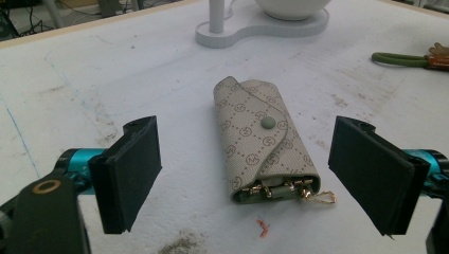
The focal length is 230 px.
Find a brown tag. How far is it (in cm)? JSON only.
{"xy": [436, 61], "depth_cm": 28.9}
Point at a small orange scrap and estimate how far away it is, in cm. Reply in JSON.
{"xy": [261, 222], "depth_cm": 14.4}
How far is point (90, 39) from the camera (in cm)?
31.2
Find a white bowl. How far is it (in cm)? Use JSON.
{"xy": [287, 10], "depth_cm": 32.4}
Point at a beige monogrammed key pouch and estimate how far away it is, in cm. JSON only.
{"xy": [271, 171], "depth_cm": 14.4}
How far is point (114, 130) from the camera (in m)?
0.194
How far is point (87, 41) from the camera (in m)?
0.307
